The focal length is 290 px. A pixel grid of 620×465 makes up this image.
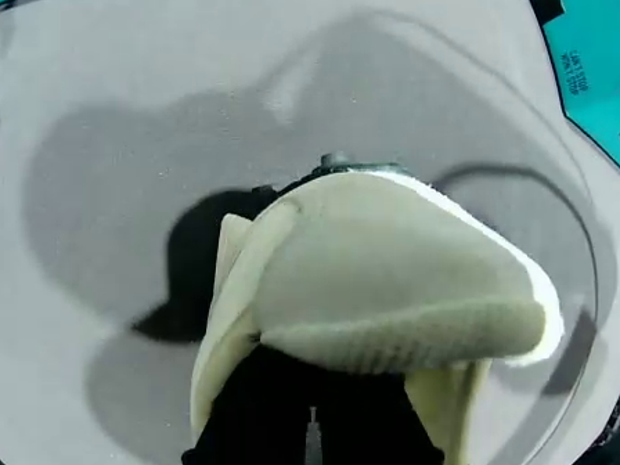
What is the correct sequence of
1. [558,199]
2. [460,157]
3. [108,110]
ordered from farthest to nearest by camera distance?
[558,199] → [460,157] → [108,110]

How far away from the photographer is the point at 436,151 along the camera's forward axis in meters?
0.158

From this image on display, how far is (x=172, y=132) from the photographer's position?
12.7 centimetres

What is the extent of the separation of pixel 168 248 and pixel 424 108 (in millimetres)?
162

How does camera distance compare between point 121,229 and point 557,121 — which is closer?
point 121,229

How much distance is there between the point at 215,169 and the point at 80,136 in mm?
82

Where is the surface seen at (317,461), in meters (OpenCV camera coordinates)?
(0.004, 0.146, 0.144)

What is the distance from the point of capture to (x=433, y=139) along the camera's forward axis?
0.157m

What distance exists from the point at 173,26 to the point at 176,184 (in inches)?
3.72

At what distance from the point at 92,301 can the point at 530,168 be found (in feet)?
0.999

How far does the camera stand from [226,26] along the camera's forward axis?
130 mm

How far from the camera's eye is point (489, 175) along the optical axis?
16.8 cm

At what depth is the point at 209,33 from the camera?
129mm

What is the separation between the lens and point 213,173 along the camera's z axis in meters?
0.132

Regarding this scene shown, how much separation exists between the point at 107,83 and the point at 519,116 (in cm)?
28.6

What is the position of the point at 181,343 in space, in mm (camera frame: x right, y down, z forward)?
(-64, 57, 130)

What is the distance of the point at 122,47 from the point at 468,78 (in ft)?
0.742

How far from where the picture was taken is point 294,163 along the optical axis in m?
0.140

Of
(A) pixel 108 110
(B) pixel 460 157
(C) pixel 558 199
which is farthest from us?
(C) pixel 558 199

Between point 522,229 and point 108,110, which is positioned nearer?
point 108,110

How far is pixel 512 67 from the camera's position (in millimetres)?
178

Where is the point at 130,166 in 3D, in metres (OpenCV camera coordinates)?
(-0.089, -0.031, 0.123)
